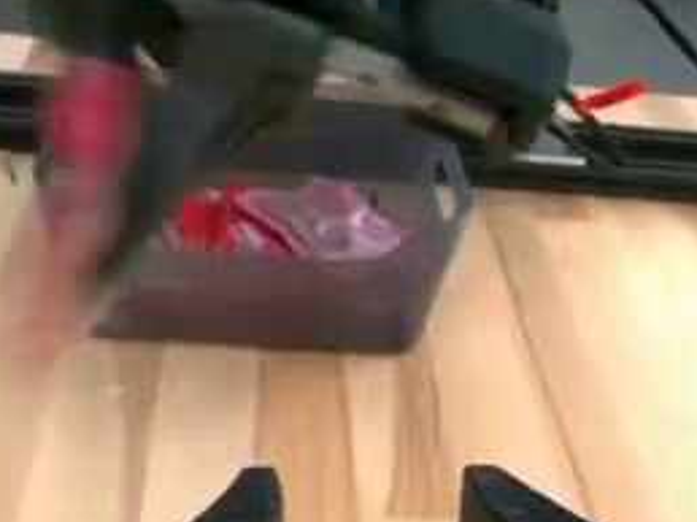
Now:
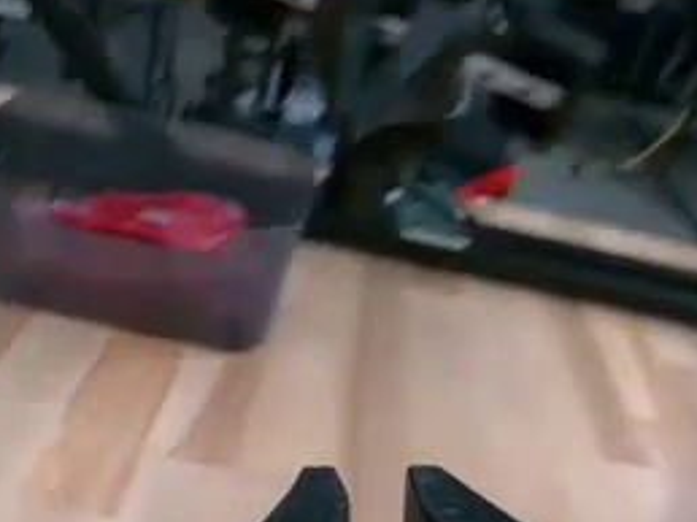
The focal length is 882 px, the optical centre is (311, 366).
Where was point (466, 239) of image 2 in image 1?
[579, 153]
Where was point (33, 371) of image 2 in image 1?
[197, 430]
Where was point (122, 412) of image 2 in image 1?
[315, 465]
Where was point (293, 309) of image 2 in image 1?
hidden
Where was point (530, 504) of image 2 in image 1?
out of view
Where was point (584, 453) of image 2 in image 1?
out of view
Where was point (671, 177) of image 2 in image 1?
out of view
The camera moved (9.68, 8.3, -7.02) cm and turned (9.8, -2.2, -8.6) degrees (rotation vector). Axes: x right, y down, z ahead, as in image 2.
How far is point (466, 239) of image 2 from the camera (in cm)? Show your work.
Match in image 1: (579, 153)
Lens distortion: small
Without the rotation = (579, 153) rotated by (-9.8, 2.2, 8.6) degrees = (627, 350)
Parallax in x = 627 - 466 = 161 px
Pixels from centre = 627 - 311 = 316 px
Depth = (focal length * move right - pixels from centre * move ahead) / parallax = (882 * 9.68 - 316 * (-7.02)) / 161 = (8537.76 - (-2218.32)) / 161 = 10756.08 / 161 = 66.8 cm
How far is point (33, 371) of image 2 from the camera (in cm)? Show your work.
Match in image 1: (197, 430)
Lens distortion: small
Without the rotation = (197, 430) rotated by (-9.8, 2.2, 8.6) degrees = (209, 568)
Parallax in y = 568 - 371 = 197 px
Pixels from centre = 568 - 366 = 202 px
Depth = (focal length * move down - pixels from centre * move ahead) / parallax = (882 * 8.3 - 202 * (-7.02)) / 197 = (7320.6 - (-1418.04)) / 197 = 8738.64 / 197 = 44.4 cm
